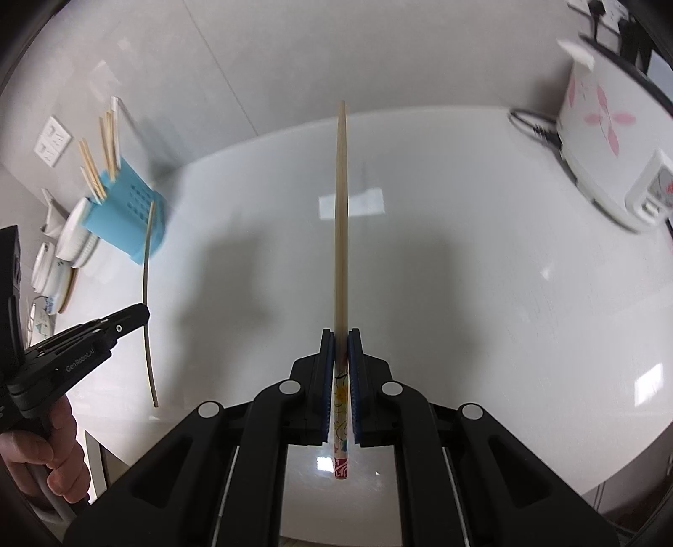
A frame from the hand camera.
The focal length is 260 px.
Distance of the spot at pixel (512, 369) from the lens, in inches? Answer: roughly 7.0 inches
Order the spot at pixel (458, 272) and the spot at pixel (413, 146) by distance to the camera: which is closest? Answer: the spot at pixel (458, 272)
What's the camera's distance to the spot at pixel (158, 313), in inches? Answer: roughly 11.2 inches
